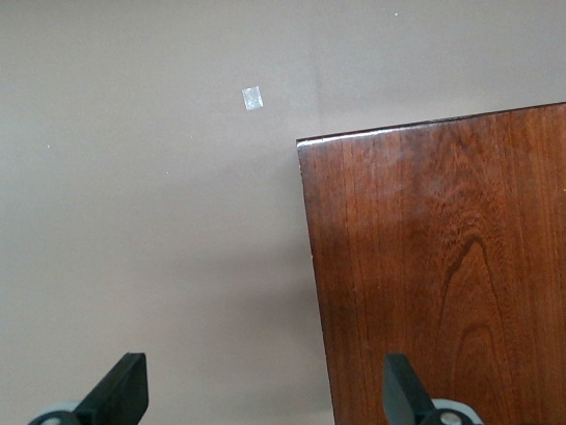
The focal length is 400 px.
distance camera to pixel (x=83, y=156):
600 mm
pixel (x=38, y=10)–pixel (x=54, y=226) distance:
309 mm
nearest to cam (pixel (x=458, y=310)|pixel (x=11, y=200)):
pixel (x=458, y=310)
estimated depth of pixel (x=347, y=170):
377 mm
pixel (x=8, y=343) depth estimate:
650 mm
direct distance pixel (x=347, y=170)–pixel (x=8, y=343):
624 mm
Euclidean pixel (x=458, y=310)–pixel (x=83, y=156):
543 mm
